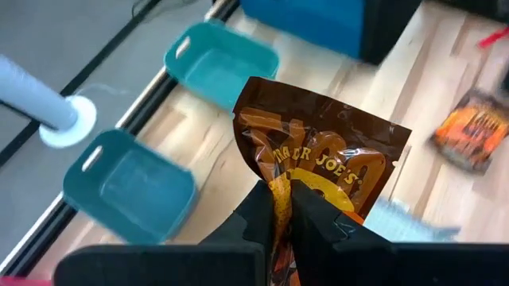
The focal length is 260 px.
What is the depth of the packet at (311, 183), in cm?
11.1
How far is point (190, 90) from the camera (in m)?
0.414
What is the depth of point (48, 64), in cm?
154.4
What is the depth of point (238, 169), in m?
0.365
